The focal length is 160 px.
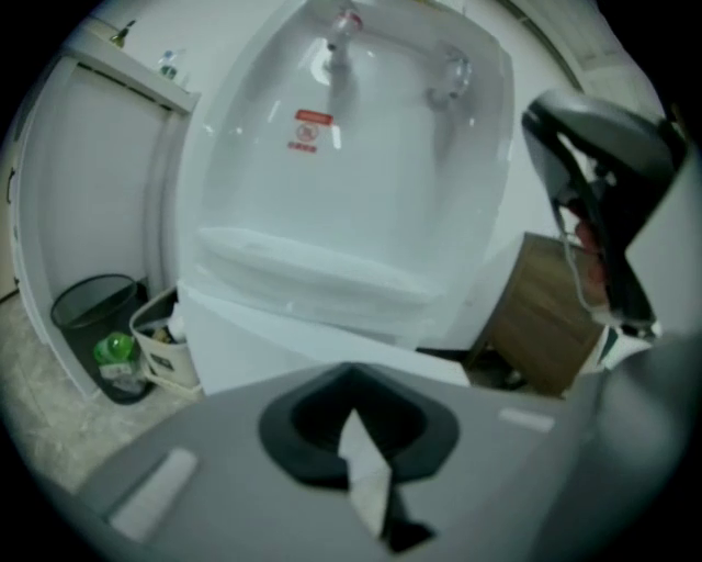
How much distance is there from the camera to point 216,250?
0.324 ft

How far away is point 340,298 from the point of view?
13.3 cm

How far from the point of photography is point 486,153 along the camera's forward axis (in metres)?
0.124

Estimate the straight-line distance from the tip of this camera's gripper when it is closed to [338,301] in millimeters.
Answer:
48

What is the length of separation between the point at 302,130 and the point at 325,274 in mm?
134

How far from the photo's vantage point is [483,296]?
649mm

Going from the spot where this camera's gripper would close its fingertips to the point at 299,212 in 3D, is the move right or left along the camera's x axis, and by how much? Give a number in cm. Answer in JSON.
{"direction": "left", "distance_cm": 5.5}

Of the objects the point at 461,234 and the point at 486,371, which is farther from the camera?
the point at 486,371

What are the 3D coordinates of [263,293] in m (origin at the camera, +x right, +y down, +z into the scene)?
(-0.071, 0.010, 0.122)

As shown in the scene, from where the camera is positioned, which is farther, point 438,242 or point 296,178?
point 438,242

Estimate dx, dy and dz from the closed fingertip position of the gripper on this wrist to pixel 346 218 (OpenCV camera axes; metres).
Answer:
(-0.014, -0.110, 0.035)

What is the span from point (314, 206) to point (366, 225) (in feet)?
0.167

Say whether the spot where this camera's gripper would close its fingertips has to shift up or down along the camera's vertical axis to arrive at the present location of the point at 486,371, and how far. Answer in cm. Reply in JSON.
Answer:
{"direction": "down", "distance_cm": 50.1}

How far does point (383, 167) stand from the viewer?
13.4 cm

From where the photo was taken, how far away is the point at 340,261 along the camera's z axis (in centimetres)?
14.8

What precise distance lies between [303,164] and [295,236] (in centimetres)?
6.6

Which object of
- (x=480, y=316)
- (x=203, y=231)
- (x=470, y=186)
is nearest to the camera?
(x=203, y=231)

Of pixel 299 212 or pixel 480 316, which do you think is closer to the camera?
pixel 299 212

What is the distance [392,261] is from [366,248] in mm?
29

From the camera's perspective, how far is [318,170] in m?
0.129

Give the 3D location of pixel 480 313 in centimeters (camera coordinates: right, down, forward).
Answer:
(63.1, 16.1, 68.7)

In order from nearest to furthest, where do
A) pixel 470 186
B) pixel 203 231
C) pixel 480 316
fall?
pixel 203 231 < pixel 470 186 < pixel 480 316

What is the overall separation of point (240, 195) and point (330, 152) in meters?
0.090

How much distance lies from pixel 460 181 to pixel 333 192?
0.437ft

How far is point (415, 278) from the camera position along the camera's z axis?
0.545 ft

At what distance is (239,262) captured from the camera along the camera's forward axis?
107 mm

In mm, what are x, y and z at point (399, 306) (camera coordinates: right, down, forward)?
(44, 24, 149)
